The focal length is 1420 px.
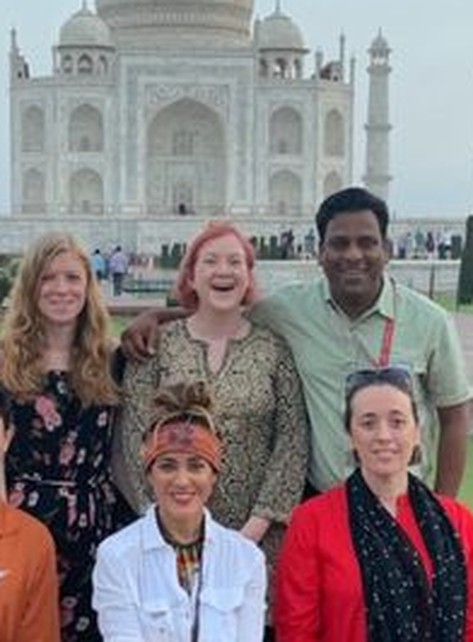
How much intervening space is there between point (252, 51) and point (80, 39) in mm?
5917

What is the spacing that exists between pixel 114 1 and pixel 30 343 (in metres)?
47.9

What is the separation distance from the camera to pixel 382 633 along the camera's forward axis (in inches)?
105

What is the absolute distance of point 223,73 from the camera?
157 ft

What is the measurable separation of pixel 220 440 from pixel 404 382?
0.44m

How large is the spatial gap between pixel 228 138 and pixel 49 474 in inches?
1796

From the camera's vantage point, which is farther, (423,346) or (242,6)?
(242,6)

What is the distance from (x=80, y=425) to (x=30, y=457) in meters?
0.13

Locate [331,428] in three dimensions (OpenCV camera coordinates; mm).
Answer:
(209, 236, 3128)

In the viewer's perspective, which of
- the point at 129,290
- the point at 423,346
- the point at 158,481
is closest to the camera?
the point at 158,481

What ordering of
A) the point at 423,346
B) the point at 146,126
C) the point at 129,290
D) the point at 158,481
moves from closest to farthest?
the point at 158,481, the point at 423,346, the point at 129,290, the point at 146,126

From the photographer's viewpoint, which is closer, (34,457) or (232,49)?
(34,457)

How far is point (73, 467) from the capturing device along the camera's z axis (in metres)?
3.04

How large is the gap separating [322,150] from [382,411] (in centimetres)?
4735

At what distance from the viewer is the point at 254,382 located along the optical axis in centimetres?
307

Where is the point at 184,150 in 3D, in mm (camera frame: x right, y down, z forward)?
(-1815, -5904, 49589)

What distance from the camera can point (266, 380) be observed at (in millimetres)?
3090

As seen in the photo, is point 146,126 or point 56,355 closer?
point 56,355

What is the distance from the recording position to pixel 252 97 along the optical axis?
48.0 meters

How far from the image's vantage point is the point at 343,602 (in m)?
2.69

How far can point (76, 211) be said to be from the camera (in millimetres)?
47139

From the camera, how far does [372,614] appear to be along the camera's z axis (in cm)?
267

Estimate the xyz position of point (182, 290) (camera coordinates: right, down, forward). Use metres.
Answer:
(-0.12, -0.07, 3.20)
